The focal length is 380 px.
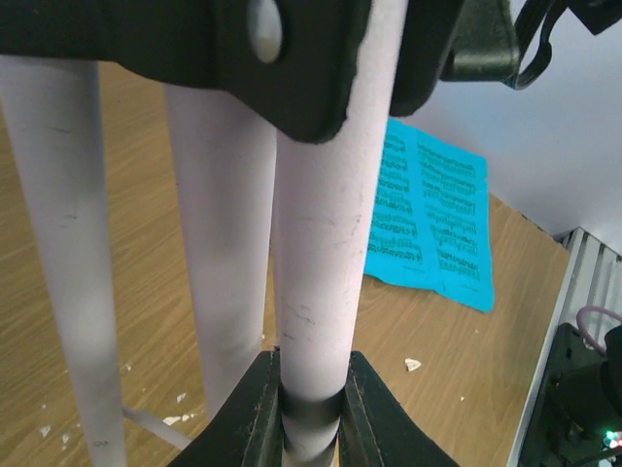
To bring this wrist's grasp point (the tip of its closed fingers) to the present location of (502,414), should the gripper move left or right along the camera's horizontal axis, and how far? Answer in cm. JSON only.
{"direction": "right", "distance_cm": 19.6}

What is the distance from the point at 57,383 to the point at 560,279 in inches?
23.33

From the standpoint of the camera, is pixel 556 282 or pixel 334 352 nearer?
pixel 334 352

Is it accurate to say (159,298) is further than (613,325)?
No

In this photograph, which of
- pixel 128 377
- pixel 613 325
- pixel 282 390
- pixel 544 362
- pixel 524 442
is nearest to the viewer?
pixel 282 390

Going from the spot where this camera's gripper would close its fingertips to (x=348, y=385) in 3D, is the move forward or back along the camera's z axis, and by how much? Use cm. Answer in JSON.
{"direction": "back", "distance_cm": 2.3}

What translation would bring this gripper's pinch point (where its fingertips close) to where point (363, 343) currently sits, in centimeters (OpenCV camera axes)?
(5.4, 7.2, 28.5)

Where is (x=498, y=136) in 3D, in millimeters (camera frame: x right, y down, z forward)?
(295, -158, 593)

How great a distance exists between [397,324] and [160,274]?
24.5cm

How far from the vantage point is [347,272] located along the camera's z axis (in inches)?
2.29

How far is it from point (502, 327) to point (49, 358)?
0.457 metres

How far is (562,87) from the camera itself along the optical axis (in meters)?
0.510

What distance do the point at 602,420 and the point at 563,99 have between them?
40.2 centimetres

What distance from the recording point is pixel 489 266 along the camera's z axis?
49.1cm

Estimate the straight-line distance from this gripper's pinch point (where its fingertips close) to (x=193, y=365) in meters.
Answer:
0.259

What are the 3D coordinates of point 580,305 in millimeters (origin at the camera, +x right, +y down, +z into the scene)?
(365, 92, 508)

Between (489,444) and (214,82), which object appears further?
(489,444)

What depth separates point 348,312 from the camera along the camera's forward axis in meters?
0.064

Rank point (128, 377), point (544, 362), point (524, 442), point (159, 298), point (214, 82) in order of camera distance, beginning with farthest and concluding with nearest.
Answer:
point (544, 362) → point (524, 442) → point (159, 298) → point (128, 377) → point (214, 82)

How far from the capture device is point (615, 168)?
529mm

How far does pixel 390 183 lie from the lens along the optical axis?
514 millimetres

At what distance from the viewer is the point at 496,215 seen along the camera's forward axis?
0.559m

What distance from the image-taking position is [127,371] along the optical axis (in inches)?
12.00

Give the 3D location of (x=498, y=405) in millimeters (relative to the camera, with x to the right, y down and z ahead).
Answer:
(194, 172, 388)

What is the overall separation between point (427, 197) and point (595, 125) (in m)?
0.246

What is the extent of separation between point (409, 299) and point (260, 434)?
1.286 feet

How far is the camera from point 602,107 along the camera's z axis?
1.634 feet
